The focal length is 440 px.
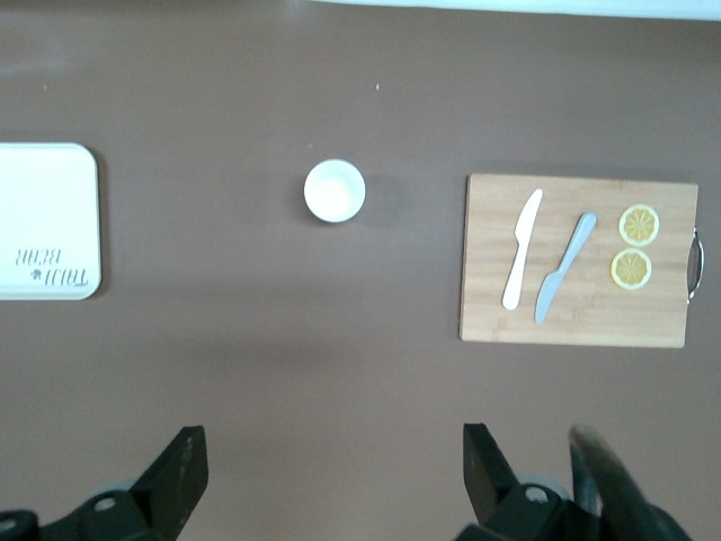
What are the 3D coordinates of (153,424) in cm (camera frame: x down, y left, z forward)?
(22.6, 31.1, 64.3)

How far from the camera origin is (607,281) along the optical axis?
623 millimetres

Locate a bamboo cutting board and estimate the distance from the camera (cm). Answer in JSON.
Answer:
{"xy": [575, 259], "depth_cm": 62.0}

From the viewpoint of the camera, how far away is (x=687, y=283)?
0.631m

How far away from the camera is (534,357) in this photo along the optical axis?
0.641m

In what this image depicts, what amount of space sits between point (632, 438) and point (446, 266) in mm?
385

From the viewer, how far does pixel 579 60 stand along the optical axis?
61.7 cm

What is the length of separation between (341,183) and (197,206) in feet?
0.720

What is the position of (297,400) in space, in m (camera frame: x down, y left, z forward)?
(0.189, 0.096, 0.643)

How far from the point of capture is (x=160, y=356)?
637 millimetres

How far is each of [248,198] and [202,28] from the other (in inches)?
9.76

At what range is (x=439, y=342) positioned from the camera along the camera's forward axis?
63.9cm

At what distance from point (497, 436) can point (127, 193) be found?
2.128 feet

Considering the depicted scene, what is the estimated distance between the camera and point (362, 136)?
2.043 feet

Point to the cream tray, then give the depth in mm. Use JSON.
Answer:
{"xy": [45, 220], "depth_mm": 623}

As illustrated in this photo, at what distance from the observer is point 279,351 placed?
2.095 ft
